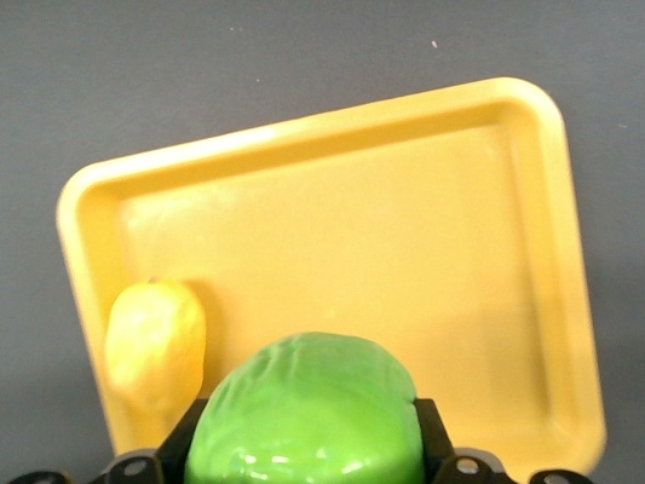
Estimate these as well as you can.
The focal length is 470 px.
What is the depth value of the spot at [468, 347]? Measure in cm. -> roughly 31.9cm
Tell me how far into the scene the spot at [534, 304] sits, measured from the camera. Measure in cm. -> roughly 31.1cm
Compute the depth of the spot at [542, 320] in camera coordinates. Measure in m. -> roughly 0.308m
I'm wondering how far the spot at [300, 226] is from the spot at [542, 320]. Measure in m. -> roughly 0.175m
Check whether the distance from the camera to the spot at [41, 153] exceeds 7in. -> yep
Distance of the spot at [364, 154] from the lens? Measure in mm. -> roughly 318mm
